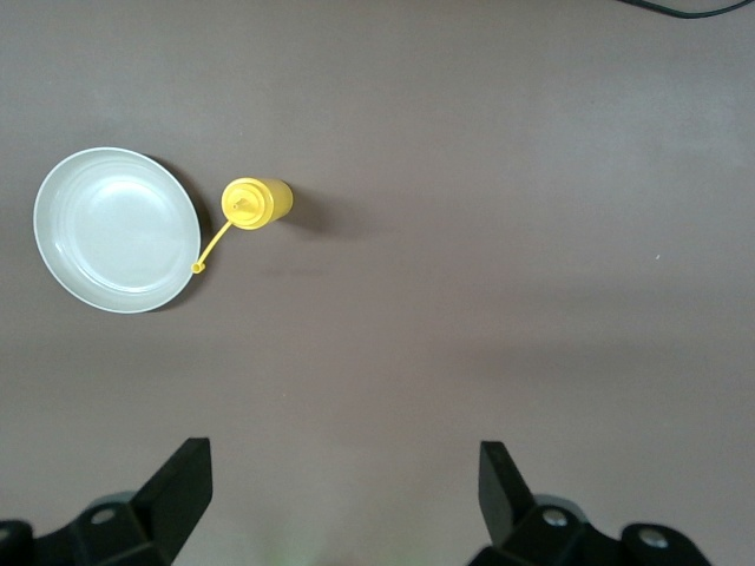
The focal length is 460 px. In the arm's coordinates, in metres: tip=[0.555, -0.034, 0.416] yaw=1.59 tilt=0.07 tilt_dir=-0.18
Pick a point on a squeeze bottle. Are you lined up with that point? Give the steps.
Squeeze bottle: pixel (256, 202)
Spot straight below the gripper: (373, 270)
Gap right in the picture ≈ -0.100 m
Gap up in the picture ≈ 0.087 m
Picture right, in the arm's axes = (cos(yaw), sin(yaw)) = (cos(1.59), sin(1.59)) = (-0.019, 1.000)
Picture up, in the arm's axes = (-sin(yaw), cos(yaw)) = (-1.000, -0.019)
Move = gap right · picture right + gap up · picture up = -0.100 · (-0.019, 1.000) + 0.087 · (-1.000, -0.019) = (-0.085, -0.102) m
Goal = tip + move = (0.555, -0.034) + (-0.085, -0.102) = (0.470, -0.136) m
Length of the move = √((-0.085)² + (-0.102)²) = 0.133 m
Lined up (within 0.02 m)? 0.133 ≥ 0.02, so no
